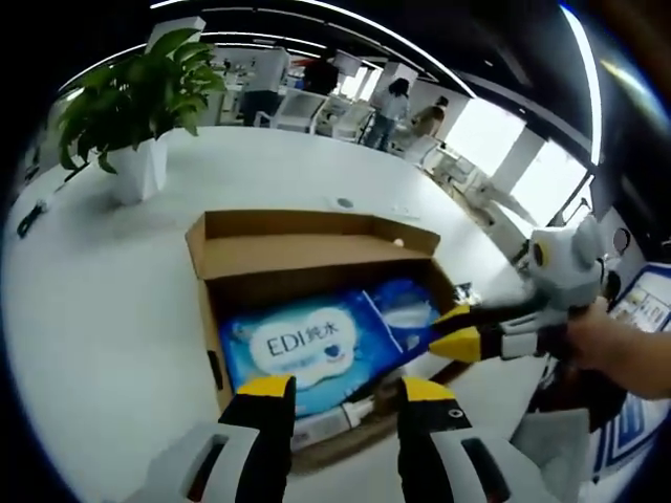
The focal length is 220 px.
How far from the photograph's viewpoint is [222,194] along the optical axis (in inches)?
14.55

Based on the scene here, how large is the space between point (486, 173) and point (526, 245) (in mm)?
4139

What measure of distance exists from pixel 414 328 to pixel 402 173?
2.685ft

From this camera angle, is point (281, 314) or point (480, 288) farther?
point (480, 288)

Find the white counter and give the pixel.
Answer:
(94, 294)

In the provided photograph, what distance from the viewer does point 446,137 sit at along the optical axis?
4.303 m

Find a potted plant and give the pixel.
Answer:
(131, 116)

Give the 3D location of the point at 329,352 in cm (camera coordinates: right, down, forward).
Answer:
(-1.7, 7.9, 20.9)

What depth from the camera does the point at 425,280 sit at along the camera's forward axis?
314 millimetres

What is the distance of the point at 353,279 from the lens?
0.837 feet

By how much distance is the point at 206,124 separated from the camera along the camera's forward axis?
190.0cm

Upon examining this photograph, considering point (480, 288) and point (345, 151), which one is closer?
point (480, 288)

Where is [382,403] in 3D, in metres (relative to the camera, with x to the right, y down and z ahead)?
(0.039, 0.144, 0.212)

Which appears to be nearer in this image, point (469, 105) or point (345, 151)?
point (345, 151)

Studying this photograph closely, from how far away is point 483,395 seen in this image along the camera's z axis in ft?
0.929

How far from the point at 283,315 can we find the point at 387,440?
0.186 m

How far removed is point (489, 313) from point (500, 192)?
4.874m

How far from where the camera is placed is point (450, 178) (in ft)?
12.996

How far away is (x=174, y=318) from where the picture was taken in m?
0.199
